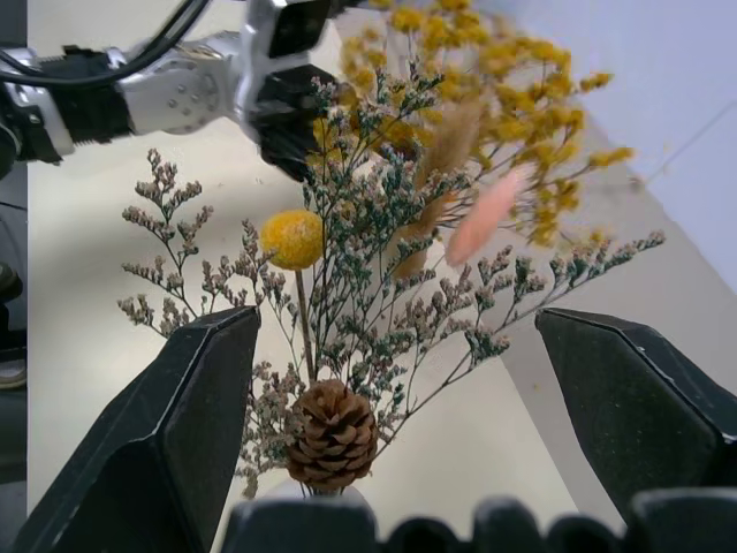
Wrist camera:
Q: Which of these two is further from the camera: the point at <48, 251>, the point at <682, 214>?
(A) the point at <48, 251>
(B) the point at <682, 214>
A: (B) the point at <682, 214>
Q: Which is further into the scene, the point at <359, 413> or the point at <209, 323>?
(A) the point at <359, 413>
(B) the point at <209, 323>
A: (A) the point at <359, 413>
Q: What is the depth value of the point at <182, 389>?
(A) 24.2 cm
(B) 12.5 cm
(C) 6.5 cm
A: (C) 6.5 cm
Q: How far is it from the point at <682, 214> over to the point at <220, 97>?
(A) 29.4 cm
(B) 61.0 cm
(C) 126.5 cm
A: (B) 61.0 cm
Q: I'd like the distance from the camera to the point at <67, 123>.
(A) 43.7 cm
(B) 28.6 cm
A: (B) 28.6 cm
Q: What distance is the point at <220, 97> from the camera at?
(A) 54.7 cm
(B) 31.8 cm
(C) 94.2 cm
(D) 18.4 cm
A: (B) 31.8 cm
